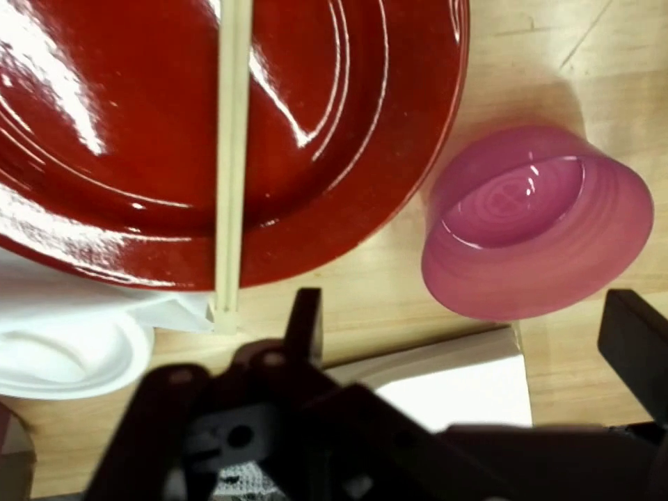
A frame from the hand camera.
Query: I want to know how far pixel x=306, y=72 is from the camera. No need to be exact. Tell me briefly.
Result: 23 cm or so.
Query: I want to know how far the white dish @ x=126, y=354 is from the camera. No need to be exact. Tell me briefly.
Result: 33 cm or so.
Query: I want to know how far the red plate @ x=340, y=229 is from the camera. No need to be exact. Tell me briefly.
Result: 27 cm or so.
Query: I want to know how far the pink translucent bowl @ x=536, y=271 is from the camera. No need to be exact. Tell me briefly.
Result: 31 cm or so.
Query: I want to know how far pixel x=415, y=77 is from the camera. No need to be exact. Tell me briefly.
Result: 21 cm or so.
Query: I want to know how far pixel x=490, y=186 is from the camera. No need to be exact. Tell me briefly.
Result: 28 cm or so.
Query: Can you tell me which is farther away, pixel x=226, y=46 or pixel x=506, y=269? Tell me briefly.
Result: Pixel x=506, y=269 lies farther out.
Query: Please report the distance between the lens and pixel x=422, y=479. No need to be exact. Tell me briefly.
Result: Estimated at 7 cm.
